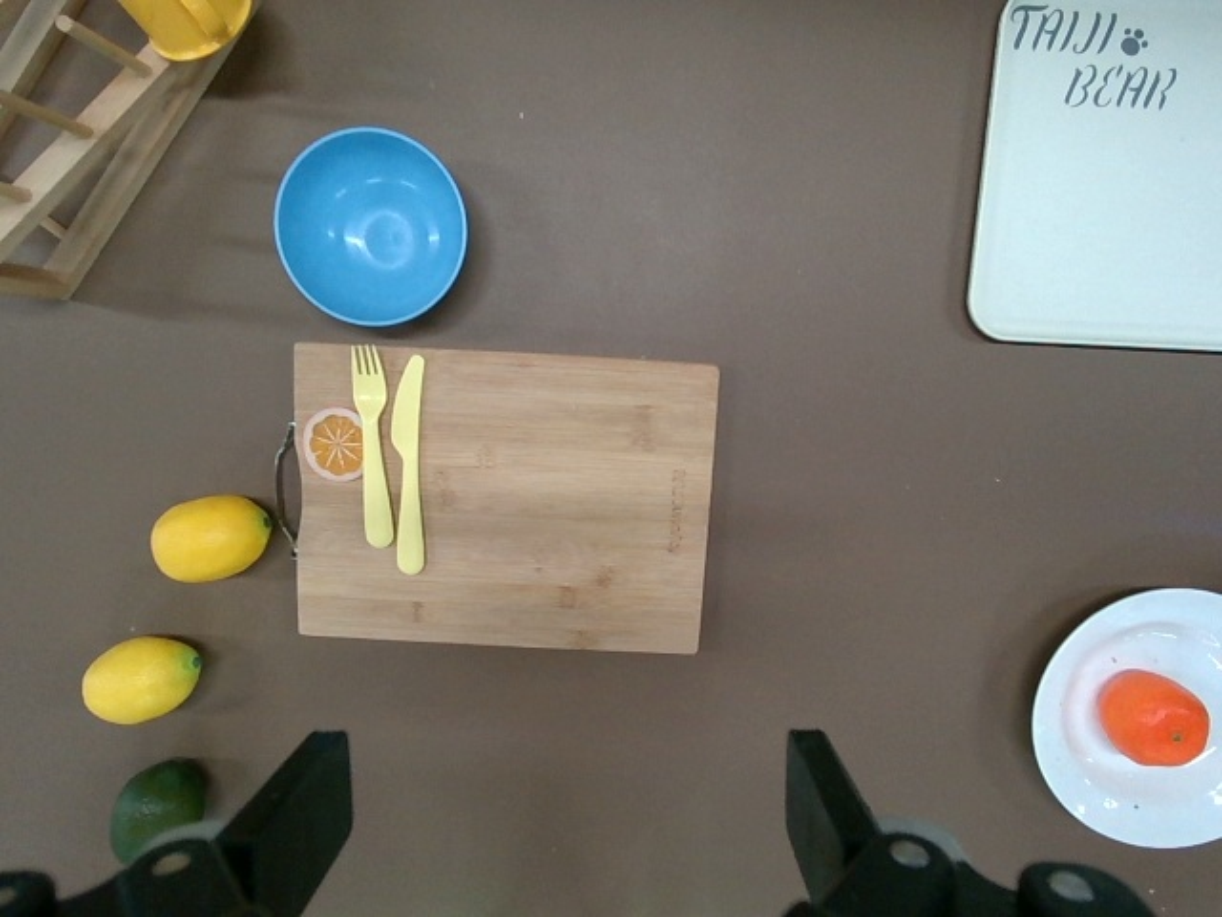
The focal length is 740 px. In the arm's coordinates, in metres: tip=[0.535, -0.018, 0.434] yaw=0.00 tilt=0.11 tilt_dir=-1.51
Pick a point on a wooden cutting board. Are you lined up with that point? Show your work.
Wooden cutting board: pixel (566, 467)
Where the gripper would land: (600, 441)
Gap right in the image: about -0.027 m
Gap up in the image: about -0.020 m
Image right, in the arm's axes = (cos(yaw), sin(yaw)) = (cos(0.00), sin(0.00)) = (1.000, 0.000)
Image up, in the arm's axes = (-sin(yaw), cos(yaw)) = (0.000, 1.000)
Move = gap right * image right + gap up * image up = -0.027 * (1.000, 0.000) + (-0.020) * (0.000, 1.000) = (-0.027, -0.020) m
Goal = tip + move = (0.535, -0.018) + (-0.027, -0.020) = (0.508, -0.038) m
Distance to move = sqrt((-0.027)^2 + (-0.020)^2) = 0.034 m
Lined up (within 0.02 m)? 0.034 >= 0.02, so no
